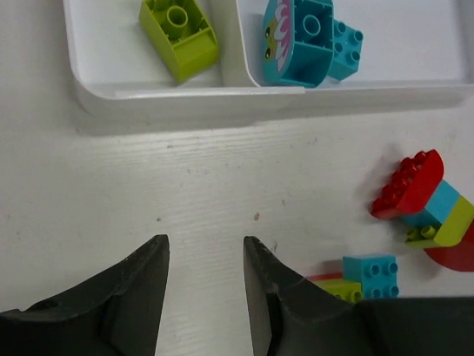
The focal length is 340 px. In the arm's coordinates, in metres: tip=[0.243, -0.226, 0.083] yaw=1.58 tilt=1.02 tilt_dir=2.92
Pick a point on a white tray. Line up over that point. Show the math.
White tray: at (431, 44)
Going straight down, the gripper lands at: (173, 240)
Offset right in the picture ≈ 0.240 m
Offset up in the picture ≈ 0.177 m
Picture right, in the arm's axes = (cos(yaw), sin(yaw)) = (cos(1.58), sin(1.58)) = (-0.009, 1.000)
Picture up, in the arm's axes = (-sin(yaw), cos(yaw)) = (-1.000, -0.009)
Move = offset right * picture right + offset up * picture up = 0.240 * (-0.009, 1.000) + 0.177 * (-1.000, -0.009) = (-0.179, 0.238) m
New position = tip + move = (0.243, -0.226) + (-0.179, 0.238) = (0.064, 0.012) m
Length of the move = sqrt((-0.179)^2 + 0.238^2) = 0.298 m
Lined up already (within 0.02 m)? 0.298 >= 0.02, so no
